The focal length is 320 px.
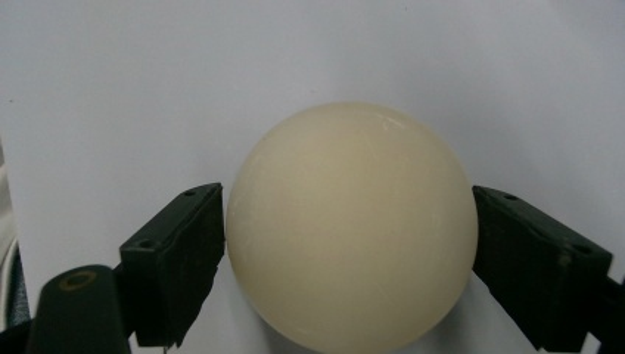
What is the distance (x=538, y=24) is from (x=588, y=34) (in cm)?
1.8

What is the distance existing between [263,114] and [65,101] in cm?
8.1

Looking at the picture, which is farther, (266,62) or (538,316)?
(266,62)

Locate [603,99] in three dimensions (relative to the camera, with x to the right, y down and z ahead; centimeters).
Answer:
(10.7, -2.8, 11.6)

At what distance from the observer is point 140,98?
126 mm

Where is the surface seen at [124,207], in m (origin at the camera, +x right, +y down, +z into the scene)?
(-0.069, 0.011, 0.118)

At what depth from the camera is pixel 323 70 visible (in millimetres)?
124

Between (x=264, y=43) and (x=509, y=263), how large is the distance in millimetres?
112

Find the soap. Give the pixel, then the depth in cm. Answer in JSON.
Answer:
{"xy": [353, 221], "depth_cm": 7.6}

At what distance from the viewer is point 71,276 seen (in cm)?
6.2

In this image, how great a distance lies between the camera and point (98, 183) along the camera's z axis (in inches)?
4.72

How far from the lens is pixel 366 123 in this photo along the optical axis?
0.086 m

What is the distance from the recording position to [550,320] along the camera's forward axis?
64 millimetres

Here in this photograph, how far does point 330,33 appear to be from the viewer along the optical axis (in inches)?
5.01

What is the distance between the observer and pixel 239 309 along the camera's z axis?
109 mm

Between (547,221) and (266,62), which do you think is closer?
(547,221)

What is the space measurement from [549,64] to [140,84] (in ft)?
0.519
